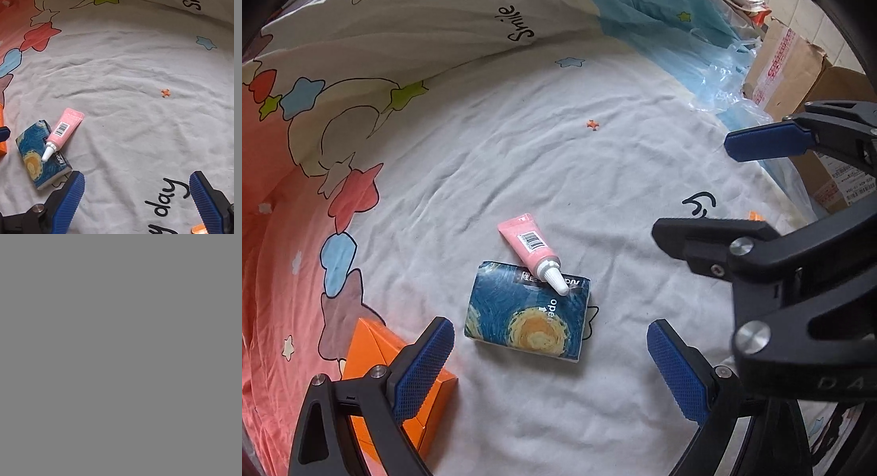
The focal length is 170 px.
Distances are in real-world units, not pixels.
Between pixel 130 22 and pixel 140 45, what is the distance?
0.059m

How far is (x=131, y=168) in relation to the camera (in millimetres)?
170

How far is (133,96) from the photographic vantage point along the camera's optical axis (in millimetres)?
198

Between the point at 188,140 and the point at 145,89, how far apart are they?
78mm

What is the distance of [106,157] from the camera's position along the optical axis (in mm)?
176

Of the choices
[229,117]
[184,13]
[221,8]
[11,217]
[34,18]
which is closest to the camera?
[11,217]

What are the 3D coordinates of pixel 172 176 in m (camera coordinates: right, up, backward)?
(0.058, -0.062, -0.163)

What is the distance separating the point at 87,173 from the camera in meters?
0.172

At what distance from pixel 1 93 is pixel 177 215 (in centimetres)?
29.8

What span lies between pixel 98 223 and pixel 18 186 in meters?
0.108

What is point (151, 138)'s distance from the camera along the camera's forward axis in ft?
0.589

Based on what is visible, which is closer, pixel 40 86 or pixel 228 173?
pixel 228 173

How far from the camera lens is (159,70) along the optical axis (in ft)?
0.685

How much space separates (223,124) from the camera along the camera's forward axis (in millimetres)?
176

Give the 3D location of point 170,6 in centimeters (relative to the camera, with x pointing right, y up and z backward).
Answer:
(9.3, 20.9, -25.4)

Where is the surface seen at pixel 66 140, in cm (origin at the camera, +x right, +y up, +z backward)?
(-5.9, -2.7, -18.6)

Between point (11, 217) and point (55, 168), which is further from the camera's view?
point (55, 168)

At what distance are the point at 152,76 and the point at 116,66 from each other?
49 millimetres

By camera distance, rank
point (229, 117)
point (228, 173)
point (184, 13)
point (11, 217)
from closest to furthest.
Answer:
point (11, 217) → point (228, 173) → point (229, 117) → point (184, 13)

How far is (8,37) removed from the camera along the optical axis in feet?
0.897

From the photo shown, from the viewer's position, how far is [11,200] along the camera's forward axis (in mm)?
163

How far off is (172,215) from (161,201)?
0.068 feet

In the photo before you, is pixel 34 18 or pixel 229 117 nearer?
pixel 229 117
